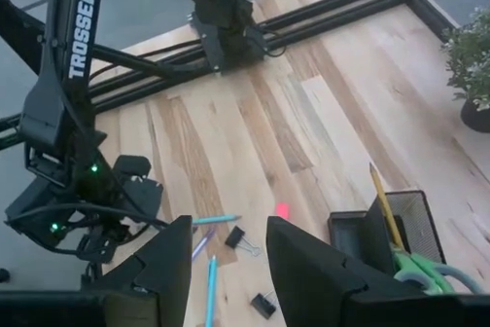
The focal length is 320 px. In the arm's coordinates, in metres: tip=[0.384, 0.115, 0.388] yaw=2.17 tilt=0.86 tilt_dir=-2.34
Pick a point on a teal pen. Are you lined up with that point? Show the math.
Teal pen: pixel (213, 259)
Going straight down, the gripper lands at: (270, 310)
Gap right in the image: about -0.084 m
Gap up in the image: about 0.078 m
Image right, in the arm's axes = (cos(yaw), sin(yaw)) = (cos(2.17), sin(2.17)) = (-0.564, 0.826)
Image up, in the arm's axes = (-sin(yaw), cos(yaw)) = (-0.826, -0.564)
Move = gap right * image right + gap up * image up = -0.084 * (-0.564, 0.826) + 0.078 * (-0.826, -0.564) = (-0.017, -0.113) m
Target = tip + move = (0.384, 0.115) + (-0.017, -0.113) = (0.367, 0.002) m
Length of the move = sqrt((-0.017)^2 + (-0.113)^2) = 0.114 m
Lined up (within 0.02 m)? 0.114 >= 0.02, so no
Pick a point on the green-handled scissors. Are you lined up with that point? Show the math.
Green-handled scissors: pixel (423, 272)
Going straight down, the gripper lands at: (270, 310)
Gap right in the image: about 0.166 m
Gap up in the image: about 0.027 m
Image right, in the arm's axes = (cos(yaw), sin(yaw)) = (cos(2.17), sin(2.17)) = (-0.564, 0.826)
Image up, in the arm's axes = (-sin(yaw), cos(yaw)) = (-0.826, -0.564)
Move = gap right * image right + gap up * image up = 0.166 * (-0.564, 0.826) + 0.027 * (-0.826, -0.564) = (-0.116, 0.122) m
Target = tip + move = (0.384, 0.115) + (-0.116, 0.122) = (0.268, 0.237) m
Length of the move = sqrt((-0.116)^2 + 0.122^2) = 0.168 m
Lined up (within 0.02 m)? 0.168 >= 0.02, so no
